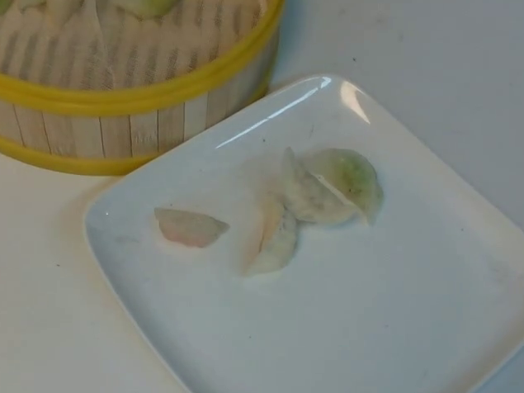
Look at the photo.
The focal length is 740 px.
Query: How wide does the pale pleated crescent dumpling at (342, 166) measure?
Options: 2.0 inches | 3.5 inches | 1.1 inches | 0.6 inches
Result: 1.1 inches
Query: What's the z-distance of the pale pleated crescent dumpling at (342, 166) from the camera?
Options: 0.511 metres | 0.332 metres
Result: 0.511 metres
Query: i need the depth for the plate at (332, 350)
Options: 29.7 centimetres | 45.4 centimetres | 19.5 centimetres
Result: 45.4 centimetres
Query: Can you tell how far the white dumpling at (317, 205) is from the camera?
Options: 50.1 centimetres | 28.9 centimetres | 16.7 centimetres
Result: 50.1 centimetres
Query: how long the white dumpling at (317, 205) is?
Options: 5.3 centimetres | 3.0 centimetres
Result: 5.3 centimetres
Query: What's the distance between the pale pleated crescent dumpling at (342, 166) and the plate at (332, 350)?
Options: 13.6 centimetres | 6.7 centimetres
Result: 13.6 centimetres
